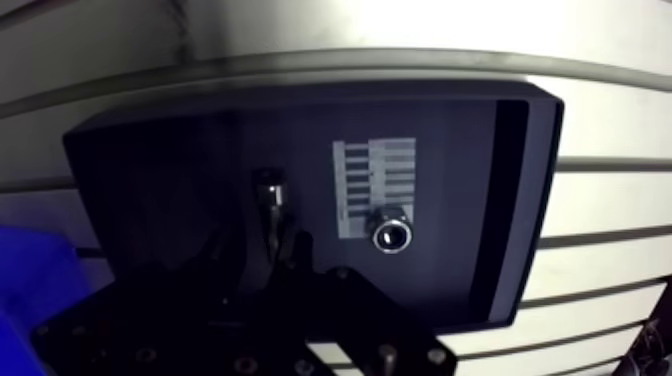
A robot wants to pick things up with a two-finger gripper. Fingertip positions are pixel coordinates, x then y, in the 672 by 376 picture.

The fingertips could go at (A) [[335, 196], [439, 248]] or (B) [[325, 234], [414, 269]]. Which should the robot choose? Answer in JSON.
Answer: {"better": "A", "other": "slips"}

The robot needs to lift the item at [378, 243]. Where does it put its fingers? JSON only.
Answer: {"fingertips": [[345, 233], [431, 215]]}

